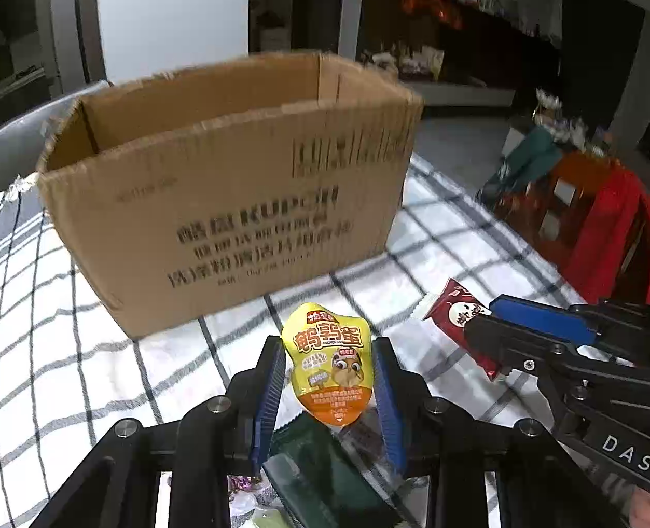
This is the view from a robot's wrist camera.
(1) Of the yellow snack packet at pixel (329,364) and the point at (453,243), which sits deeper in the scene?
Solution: The point at (453,243), it's more distant.
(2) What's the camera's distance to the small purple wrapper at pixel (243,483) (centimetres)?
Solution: Looks like 14.8 cm.
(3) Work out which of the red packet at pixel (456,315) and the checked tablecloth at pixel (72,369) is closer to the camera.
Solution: The closer one is the red packet.
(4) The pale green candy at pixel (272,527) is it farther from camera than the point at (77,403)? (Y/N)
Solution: N.
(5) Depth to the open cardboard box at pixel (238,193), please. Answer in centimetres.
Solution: It's 16.6 cm away.
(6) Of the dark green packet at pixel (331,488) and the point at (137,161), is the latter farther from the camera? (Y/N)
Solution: N.
